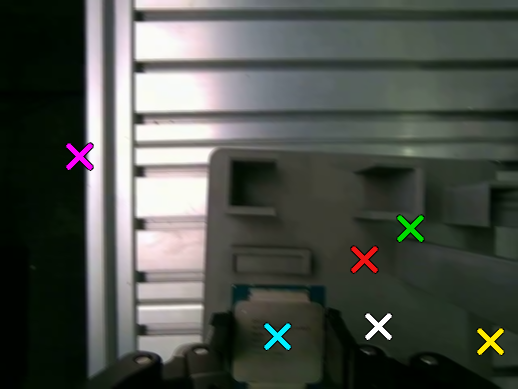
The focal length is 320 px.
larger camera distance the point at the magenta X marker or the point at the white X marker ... The point at the magenta X marker
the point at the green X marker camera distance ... 0.239 m
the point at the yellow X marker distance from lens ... 0.240 m
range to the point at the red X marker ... 0.237 m
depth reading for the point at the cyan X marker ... 0.147 m
